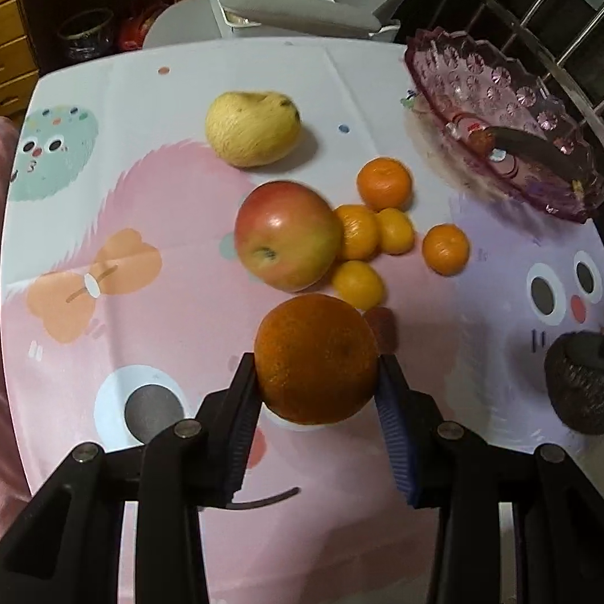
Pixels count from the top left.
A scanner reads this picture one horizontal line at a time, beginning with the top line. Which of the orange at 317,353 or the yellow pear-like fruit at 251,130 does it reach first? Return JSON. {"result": "the yellow pear-like fruit"}
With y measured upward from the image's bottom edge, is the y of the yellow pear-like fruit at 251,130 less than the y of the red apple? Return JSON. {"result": "no"}
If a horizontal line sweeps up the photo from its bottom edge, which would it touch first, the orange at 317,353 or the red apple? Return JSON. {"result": "the orange"}
